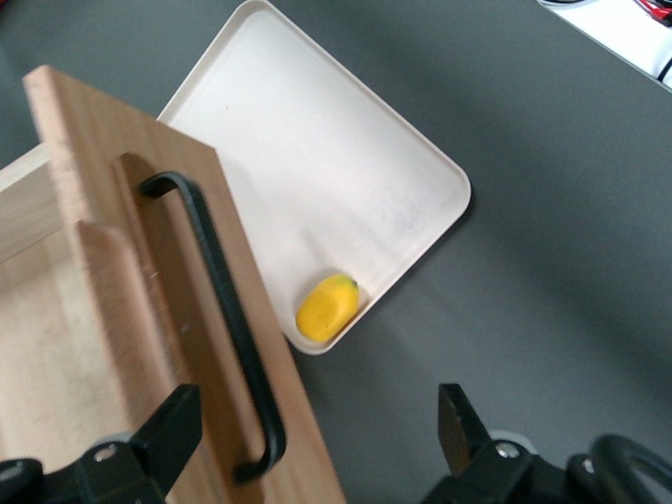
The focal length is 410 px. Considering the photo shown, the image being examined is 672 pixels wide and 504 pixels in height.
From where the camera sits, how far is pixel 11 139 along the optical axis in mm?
659

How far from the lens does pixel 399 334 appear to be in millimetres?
440

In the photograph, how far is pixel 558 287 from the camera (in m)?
0.388

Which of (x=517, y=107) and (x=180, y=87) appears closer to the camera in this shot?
(x=517, y=107)

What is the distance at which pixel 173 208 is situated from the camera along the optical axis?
9.41 inches

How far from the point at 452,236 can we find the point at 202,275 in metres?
0.272

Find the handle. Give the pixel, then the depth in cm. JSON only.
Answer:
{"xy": [227, 296], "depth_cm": 19.9}

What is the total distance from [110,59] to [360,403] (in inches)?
23.41

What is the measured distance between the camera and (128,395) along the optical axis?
175 millimetres

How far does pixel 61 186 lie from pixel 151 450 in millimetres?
147

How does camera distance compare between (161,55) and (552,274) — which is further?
(161,55)

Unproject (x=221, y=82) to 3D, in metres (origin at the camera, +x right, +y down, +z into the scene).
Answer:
(-0.155, -0.219, 0.519)

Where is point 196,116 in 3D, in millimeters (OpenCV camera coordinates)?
(-190, -180, 531)

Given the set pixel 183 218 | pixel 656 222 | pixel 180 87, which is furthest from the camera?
pixel 180 87

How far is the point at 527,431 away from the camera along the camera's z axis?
395mm

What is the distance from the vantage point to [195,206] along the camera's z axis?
0.677ft

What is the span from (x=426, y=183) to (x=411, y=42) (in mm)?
157

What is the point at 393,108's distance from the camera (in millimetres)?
445
